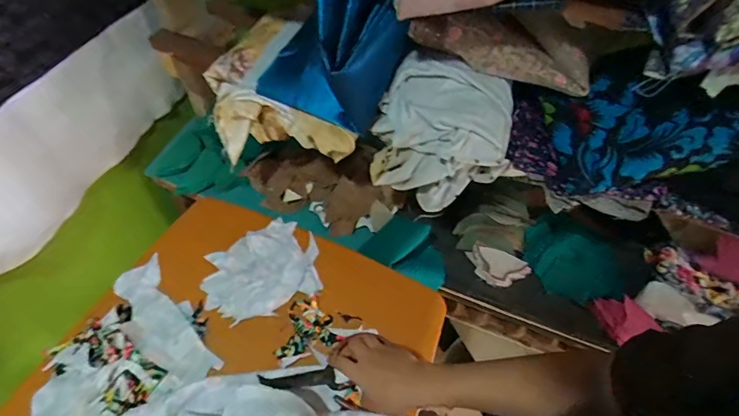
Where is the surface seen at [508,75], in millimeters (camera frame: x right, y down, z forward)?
(191, -183, 565)

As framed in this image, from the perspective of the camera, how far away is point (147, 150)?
3.061ft

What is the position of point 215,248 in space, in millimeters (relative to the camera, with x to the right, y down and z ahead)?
(-255, 67, 675)

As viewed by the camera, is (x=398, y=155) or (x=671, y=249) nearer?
(x=398, y=155)

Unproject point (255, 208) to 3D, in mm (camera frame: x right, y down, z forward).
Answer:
(-240, 1, 862)

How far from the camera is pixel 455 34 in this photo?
21.46 inches

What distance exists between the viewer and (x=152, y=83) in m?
0.893

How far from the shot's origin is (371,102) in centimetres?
57.3

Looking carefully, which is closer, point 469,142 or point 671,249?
point 469,142

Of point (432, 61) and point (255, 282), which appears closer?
point (432, 61)

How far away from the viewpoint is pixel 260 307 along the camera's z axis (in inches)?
24.16

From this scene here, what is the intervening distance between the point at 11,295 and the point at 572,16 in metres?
1.008

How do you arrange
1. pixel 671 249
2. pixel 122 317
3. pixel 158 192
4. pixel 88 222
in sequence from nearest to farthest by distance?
pixel 122 317 < pixel 671 249 < pixel 88 222 < pixel 158 192

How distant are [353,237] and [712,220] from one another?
0.558 meters

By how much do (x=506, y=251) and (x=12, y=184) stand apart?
0.856 meters

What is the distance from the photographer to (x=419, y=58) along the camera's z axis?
58.2 centimetres

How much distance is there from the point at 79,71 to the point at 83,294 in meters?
0.460

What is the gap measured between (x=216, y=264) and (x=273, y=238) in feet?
0.320

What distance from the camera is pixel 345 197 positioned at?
867mm

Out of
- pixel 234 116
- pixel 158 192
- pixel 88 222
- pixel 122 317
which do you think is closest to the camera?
pixel 122 317

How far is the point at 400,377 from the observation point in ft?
1.577

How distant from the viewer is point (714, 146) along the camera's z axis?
47.4 centimetres

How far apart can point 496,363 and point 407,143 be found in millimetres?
308
